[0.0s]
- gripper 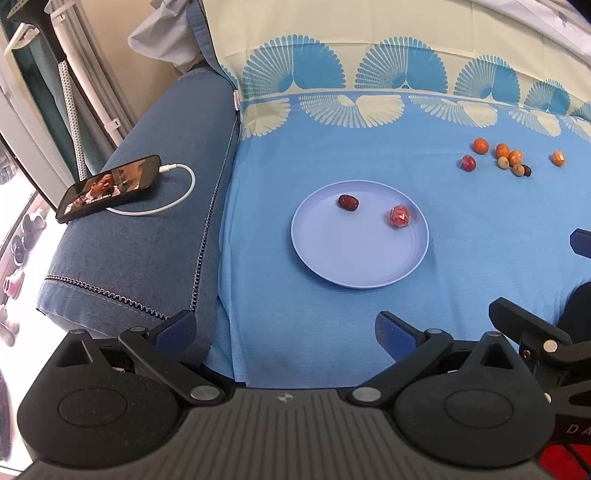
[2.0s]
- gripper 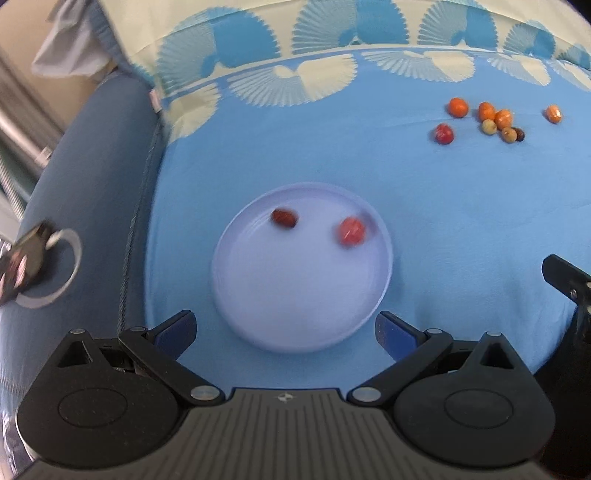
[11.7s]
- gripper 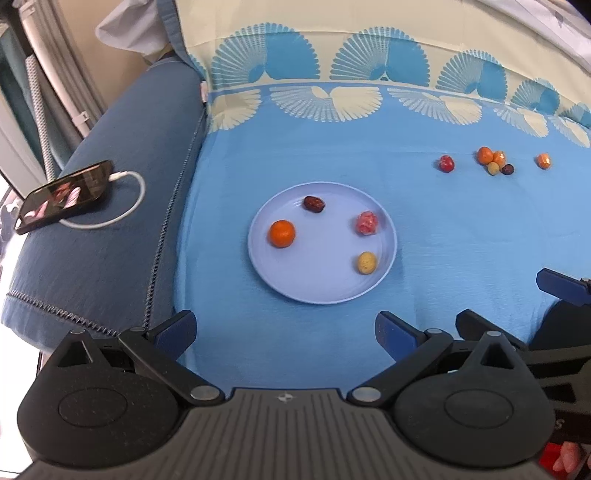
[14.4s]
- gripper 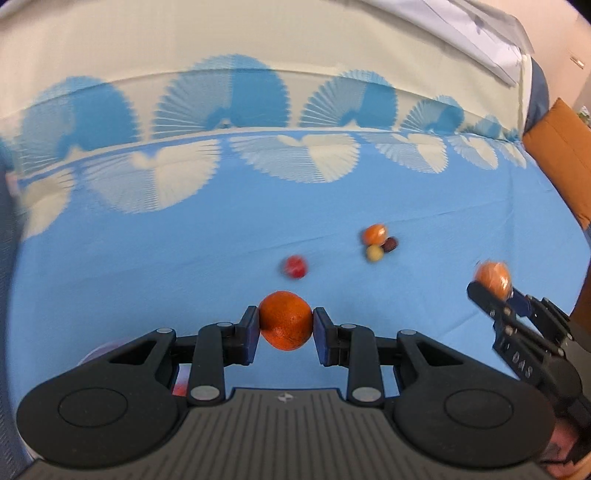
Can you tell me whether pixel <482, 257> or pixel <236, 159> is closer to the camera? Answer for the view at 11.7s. pixel <482, 257>
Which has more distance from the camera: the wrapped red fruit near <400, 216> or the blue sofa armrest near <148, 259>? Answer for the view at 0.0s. the wrapped red fruit
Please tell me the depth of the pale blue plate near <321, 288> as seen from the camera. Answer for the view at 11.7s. 336 mm
